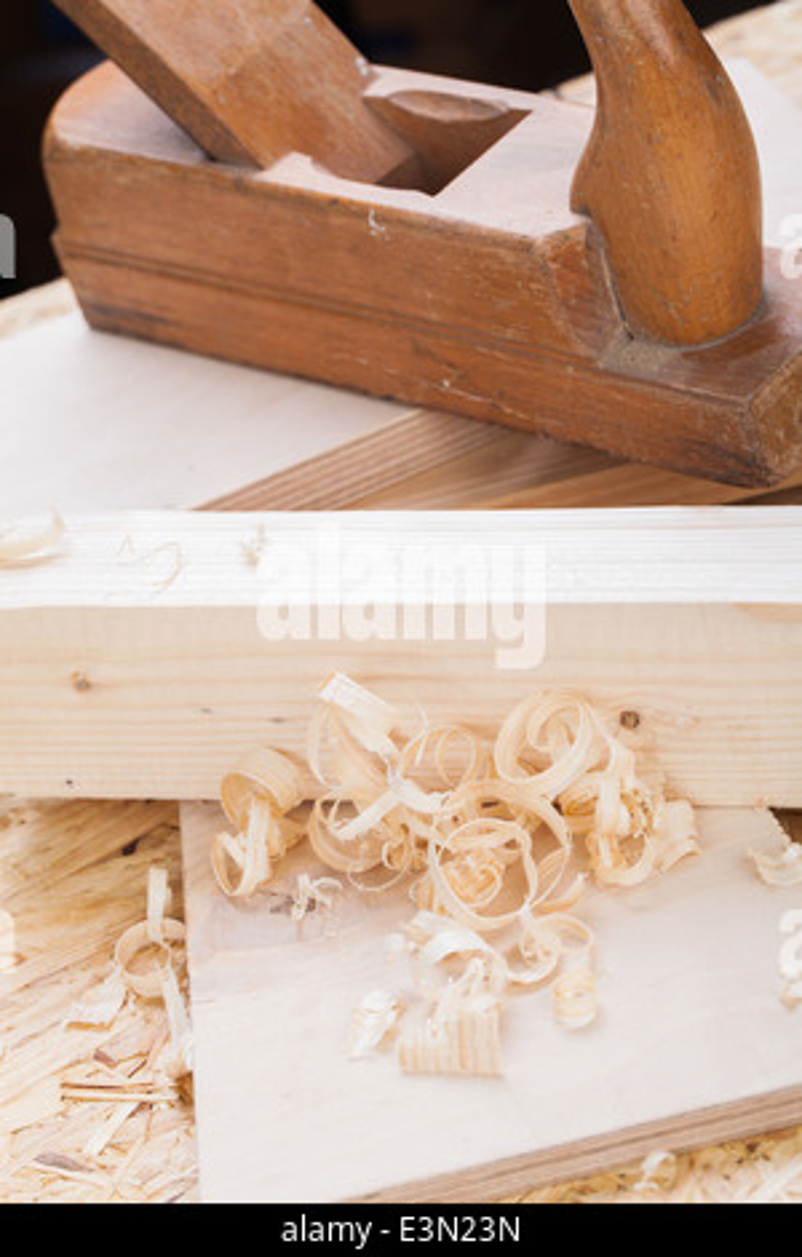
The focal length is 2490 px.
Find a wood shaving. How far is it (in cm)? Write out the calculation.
Location: (257, 822)
Opposite edges: (236, 897), (276, 752)
Span in pixels = √((276 - 236)² + (897 - 752)²) = 150 px
True span ≈ 4.1 cm
Depth = focal length × true span / span in pixels = 2490 × 4.1 / 150 = 68.1 cm
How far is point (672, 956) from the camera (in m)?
0.64
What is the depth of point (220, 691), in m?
0.67
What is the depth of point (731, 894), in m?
0.66
